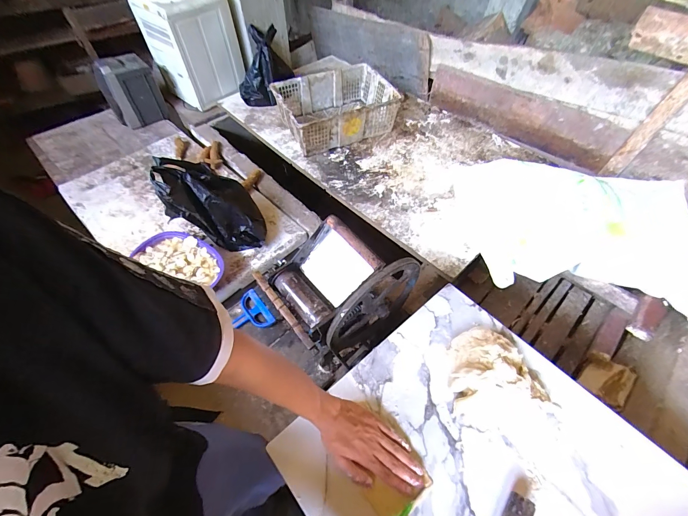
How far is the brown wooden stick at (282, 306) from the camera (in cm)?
68.3
